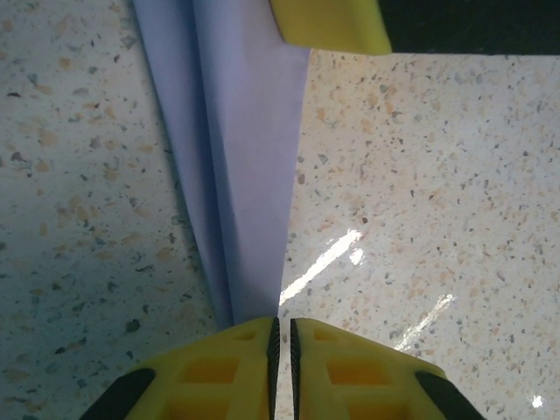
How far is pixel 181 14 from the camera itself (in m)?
0.086

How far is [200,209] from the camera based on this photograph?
92mm

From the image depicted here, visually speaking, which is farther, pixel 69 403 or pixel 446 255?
pixel 446 255

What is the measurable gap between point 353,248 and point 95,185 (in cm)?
7.9

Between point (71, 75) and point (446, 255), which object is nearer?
point (71, 75)

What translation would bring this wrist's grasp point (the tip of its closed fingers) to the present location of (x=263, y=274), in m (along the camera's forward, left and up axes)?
(0.004, 0.006, 0.016)

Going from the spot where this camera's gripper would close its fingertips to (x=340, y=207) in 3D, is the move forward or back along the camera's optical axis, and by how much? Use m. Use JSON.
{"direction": "forward", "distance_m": 0.018}

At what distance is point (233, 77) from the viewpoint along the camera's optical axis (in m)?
0.090

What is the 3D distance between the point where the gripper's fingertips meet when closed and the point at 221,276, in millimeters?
24

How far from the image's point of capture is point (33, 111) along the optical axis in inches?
3.11

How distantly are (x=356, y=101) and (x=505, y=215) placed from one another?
84mm

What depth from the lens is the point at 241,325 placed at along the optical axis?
0.082 metres

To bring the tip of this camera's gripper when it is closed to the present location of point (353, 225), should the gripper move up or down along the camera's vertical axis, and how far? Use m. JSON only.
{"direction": "up", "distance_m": 0.029}

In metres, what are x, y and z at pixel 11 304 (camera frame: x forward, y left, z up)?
(0.080, 0.064, -0.022)

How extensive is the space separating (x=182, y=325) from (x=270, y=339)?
3.1cm

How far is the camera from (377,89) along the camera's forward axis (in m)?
0.113

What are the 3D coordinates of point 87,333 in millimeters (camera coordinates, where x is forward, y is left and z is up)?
(86, 49, -32)

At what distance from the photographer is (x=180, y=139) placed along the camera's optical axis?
3.49 inches

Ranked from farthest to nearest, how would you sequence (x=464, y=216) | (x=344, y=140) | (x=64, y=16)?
(x=464, y=216)
(x=344, y=140)
(x=64, y=16)

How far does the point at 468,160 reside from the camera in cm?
13.1

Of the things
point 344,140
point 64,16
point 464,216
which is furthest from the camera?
point 464,216

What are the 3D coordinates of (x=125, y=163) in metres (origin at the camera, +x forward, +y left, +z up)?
(0.087, 0.040, 0.012)

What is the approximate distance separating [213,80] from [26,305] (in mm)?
72

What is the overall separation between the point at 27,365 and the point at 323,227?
86 millimetres

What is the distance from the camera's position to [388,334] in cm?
12.2

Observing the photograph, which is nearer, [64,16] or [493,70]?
[64,16]

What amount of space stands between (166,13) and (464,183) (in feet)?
0.382
